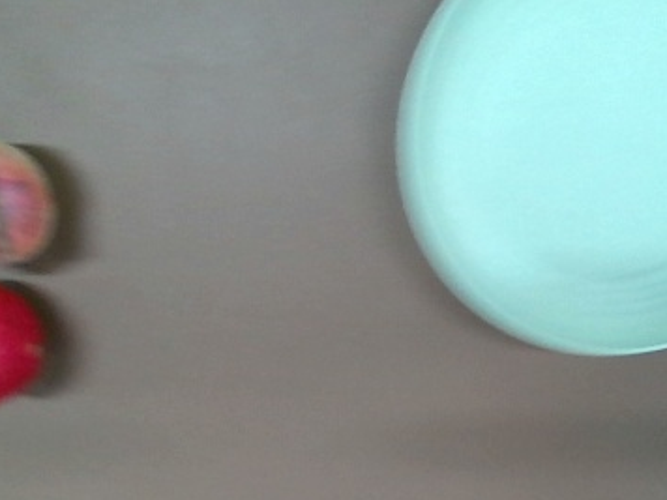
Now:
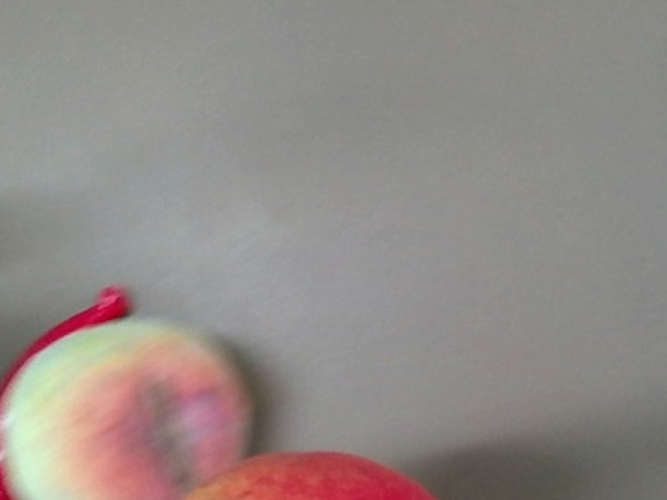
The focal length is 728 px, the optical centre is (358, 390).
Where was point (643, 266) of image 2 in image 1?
[327, 151]
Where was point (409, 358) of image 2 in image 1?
[167, 190]
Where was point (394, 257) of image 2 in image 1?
[162, 117]
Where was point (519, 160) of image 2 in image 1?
[251, 58]
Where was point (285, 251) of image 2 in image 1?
[90, 102]
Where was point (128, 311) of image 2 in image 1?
out of view
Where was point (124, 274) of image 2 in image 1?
out of view
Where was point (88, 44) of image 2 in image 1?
out of view
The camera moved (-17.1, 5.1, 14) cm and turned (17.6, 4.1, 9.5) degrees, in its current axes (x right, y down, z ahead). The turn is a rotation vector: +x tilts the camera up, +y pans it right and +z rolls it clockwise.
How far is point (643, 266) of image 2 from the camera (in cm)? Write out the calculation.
In image 1: (327, 151)
Lens distortion: small
Without the rotation = (327, 151) rotated by (-17.6, -4.1, -9.5) degrees = (258, 393)
Disparity in x = 258 - 643 = -385 px
Pixels from centre = 258 - 358 = -100 px
Depth = (focal length × move right - pixels from centre × move ahead) / disparity = (728 × (-17.1) - (-100) × 14) / (-385) = (-12448.8 - (-1400)) / (-385) = -11048.8 / (-385) = 28.7 cm
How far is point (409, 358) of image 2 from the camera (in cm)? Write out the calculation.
In image 1: (167, 190)
Lens distortion: small
Without the rotation = (167, 190) rotated by (-17.6, -4.1, -9.5) degrees = (105, 454)
Disparity in x = 105 - 409 = -304 px
Pixels from centre = 105 - 358 = -253 px
Depth = (focal length × move right - pixels from centre × move ahead) / disparity = (728 × (-17.1) - (-253) × 14) / (-304) = (-12448.8 - (-3542)) / (-304) = -8906.8 / (-304) = 29.3 cm
